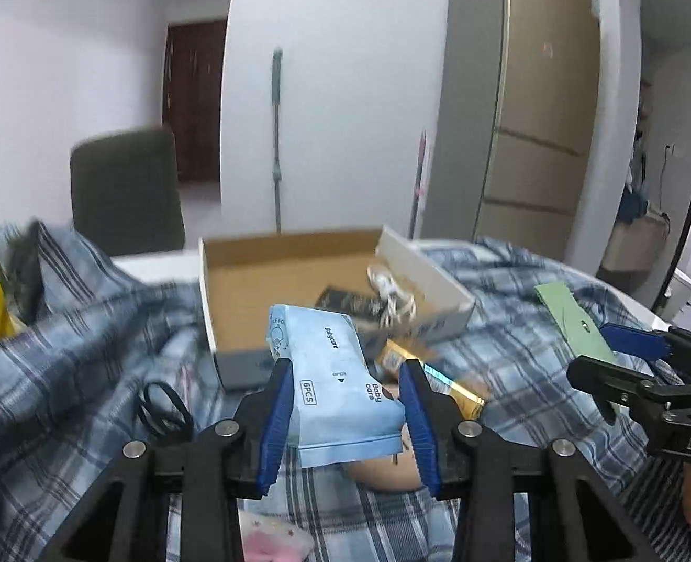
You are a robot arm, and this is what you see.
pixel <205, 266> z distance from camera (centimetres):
31.2
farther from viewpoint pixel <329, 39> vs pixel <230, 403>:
pixel <329, 39>
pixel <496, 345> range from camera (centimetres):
30.0
